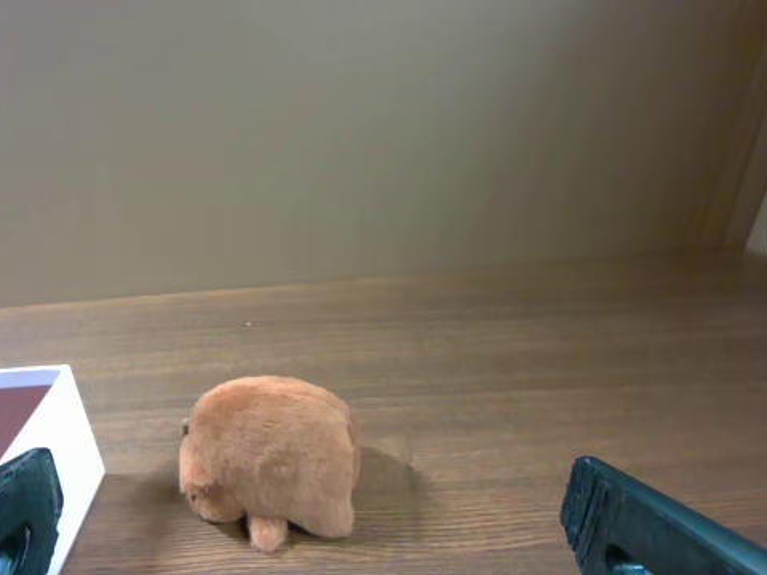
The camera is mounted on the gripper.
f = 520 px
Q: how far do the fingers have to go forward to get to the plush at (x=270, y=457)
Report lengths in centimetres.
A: The plush at (x=270, y=457) is 14 cm ahead.
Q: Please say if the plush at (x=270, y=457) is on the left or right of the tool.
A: Should be left.
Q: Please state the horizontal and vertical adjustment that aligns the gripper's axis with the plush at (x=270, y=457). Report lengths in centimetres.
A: Go 3 cm left and 13 cm down.
